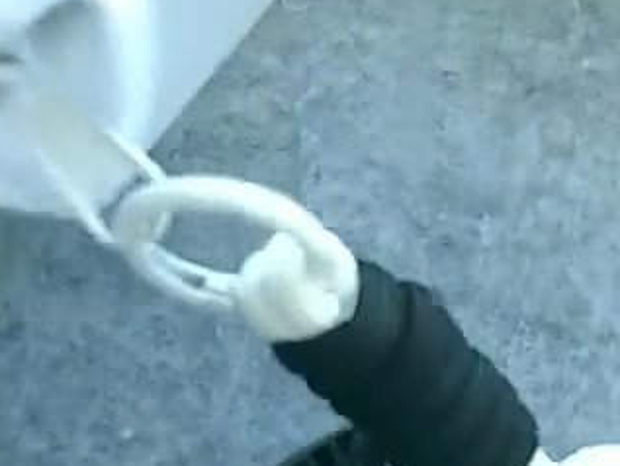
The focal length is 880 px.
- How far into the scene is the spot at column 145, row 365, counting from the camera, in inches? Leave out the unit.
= 8.7
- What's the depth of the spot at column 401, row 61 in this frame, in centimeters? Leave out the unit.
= 26.6
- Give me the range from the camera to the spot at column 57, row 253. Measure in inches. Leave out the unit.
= 9.4
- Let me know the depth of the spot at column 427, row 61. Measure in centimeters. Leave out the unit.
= 26.6
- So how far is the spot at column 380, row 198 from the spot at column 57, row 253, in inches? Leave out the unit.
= 3.3
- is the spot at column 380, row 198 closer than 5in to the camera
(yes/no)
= No.
